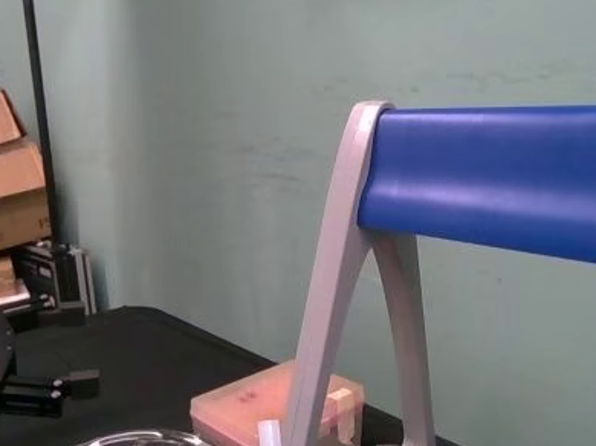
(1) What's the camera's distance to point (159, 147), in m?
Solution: It's 1.32 m away.
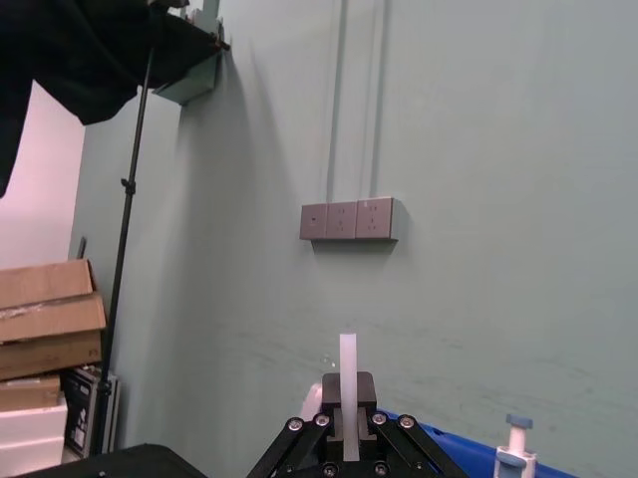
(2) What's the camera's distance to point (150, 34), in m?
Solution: It's 1.08 m away.
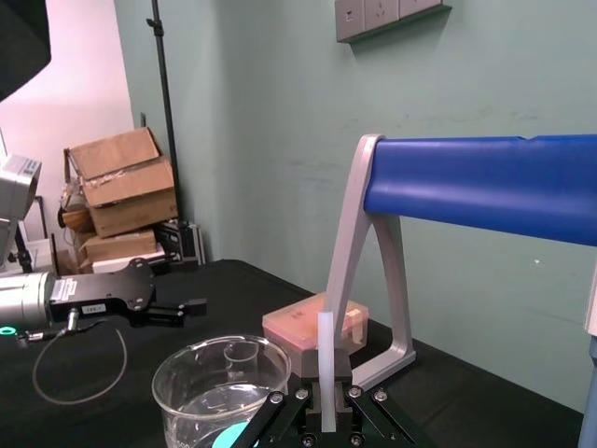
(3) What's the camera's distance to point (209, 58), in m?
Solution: It's 1.37 m away.
